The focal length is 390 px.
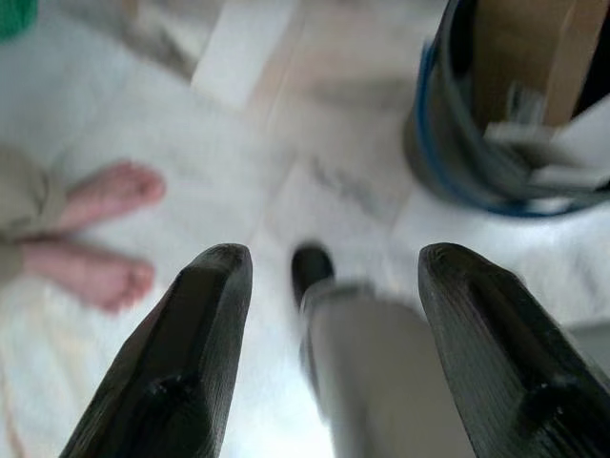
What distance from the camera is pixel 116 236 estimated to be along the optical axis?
0.65m

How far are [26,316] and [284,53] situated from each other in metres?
0.62

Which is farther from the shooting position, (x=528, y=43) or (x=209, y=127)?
(x=209, y=127)

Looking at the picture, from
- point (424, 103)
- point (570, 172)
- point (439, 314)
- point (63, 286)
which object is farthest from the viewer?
point (63, 286)

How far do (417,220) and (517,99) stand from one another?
239 millimetres

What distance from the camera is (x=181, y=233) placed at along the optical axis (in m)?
0.65

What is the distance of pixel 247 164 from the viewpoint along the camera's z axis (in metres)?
0.66

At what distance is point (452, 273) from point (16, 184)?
51.5 cm

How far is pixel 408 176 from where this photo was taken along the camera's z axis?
653 mm

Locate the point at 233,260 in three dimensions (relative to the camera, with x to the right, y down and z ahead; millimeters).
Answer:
(-16, 6, 85)

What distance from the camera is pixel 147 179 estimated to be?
64.1cm

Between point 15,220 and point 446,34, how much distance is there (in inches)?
21.28

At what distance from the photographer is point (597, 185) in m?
0.37

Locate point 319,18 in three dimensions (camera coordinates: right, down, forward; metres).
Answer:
(0.021, -0.377, 0.680)

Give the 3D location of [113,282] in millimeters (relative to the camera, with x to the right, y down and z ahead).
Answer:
(-304, 80, 607)

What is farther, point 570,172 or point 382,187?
point 382,187

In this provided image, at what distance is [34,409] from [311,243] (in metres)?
0.52

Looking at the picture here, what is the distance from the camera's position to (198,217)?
2.127 ft

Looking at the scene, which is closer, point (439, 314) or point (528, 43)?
point (439, 314)

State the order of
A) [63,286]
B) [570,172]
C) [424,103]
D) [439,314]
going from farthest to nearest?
1. [63,286]
2. [424,103]
3. [570,172]
4. [439,314]

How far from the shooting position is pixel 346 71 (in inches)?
26.50

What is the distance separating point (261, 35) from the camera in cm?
67.5

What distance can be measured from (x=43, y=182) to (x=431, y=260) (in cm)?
55.0
